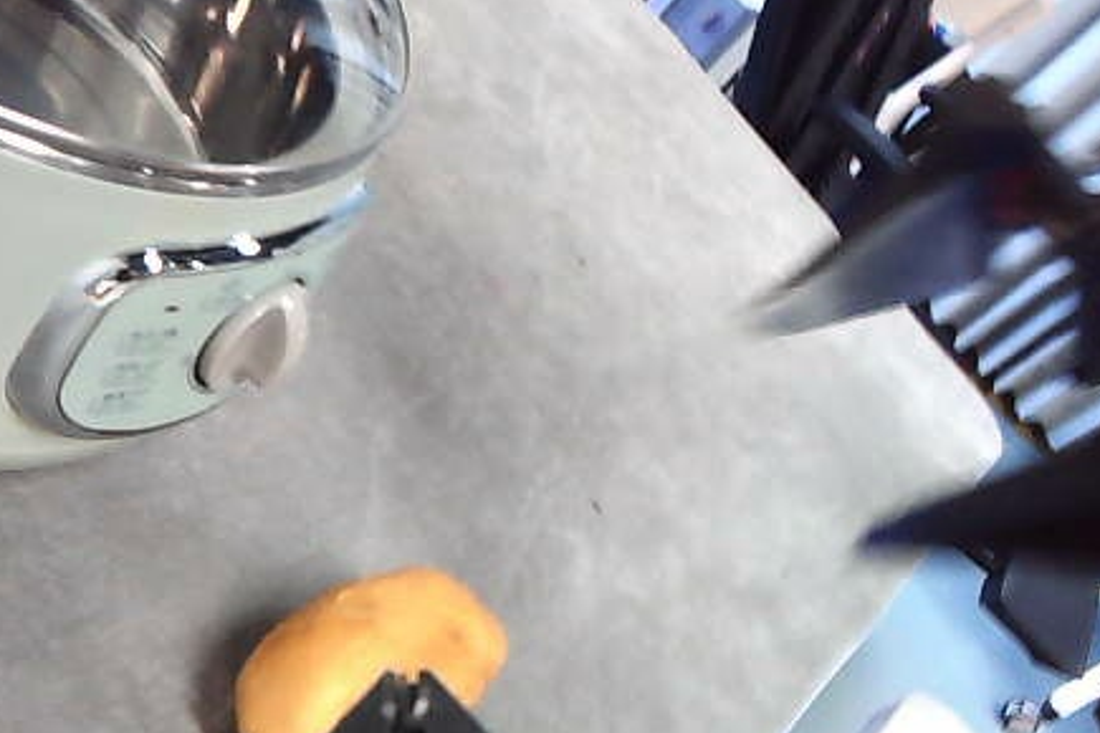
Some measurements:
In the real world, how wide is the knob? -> approximately 37 mm
